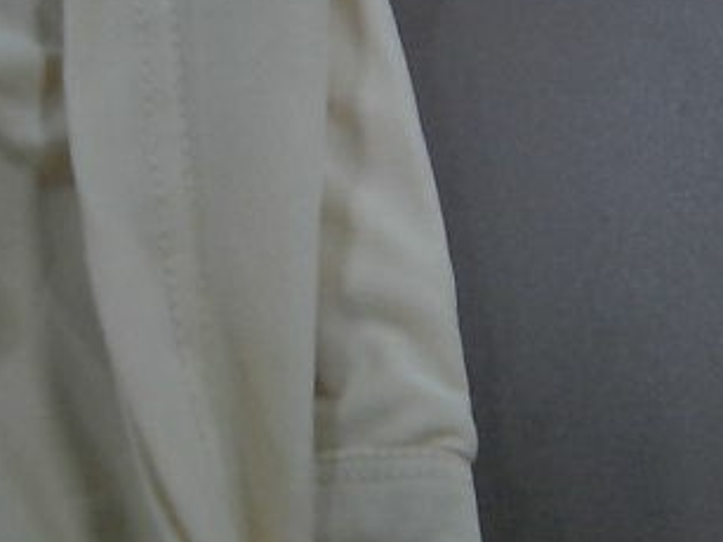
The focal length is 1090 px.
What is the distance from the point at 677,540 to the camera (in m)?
0.208

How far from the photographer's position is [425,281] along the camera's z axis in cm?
20.8

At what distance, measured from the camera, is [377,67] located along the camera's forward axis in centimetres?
22.0

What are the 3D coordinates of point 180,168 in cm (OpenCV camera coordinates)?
(-3.4, -1.9, 20.3)

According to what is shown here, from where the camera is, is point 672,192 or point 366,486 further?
point 672,192

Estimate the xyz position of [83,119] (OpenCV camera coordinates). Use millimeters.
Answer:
(-53, -29, 206)

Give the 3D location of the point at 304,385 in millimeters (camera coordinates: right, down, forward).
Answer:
(-10, 20, 198)

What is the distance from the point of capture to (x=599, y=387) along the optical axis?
21.5 cm

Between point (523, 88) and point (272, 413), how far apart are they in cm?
9.0

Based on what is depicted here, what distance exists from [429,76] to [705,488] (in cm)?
10.0

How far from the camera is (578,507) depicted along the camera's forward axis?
0.684 feet

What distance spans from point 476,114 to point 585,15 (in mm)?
36

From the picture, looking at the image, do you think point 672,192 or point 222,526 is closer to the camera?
point 222,526

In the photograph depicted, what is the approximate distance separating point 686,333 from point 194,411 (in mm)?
98

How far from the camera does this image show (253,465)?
19.5 cm

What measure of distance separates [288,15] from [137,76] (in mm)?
32

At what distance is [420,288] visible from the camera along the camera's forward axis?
0.208 m

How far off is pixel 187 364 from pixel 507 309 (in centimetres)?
6.4

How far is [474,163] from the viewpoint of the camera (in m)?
0.227

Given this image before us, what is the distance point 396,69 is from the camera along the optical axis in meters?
0.220
